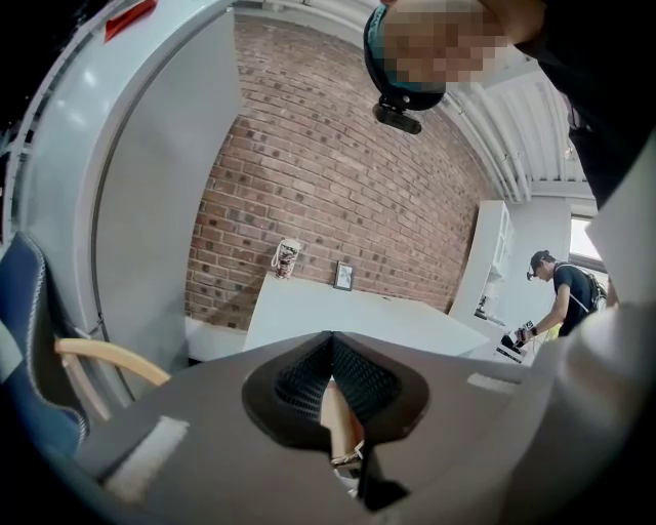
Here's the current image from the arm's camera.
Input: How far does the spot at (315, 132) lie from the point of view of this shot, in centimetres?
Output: The camera is 66.6 centimetres from the spot at (315, 132).
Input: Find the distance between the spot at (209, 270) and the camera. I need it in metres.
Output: Maybe 0.653 metres.
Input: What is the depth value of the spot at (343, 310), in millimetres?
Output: Somewhere near 569 millimetres.
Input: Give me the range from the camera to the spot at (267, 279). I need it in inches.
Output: 24.8 inches or so.
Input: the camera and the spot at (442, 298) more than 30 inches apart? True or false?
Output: True.
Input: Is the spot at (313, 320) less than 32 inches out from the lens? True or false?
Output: True.
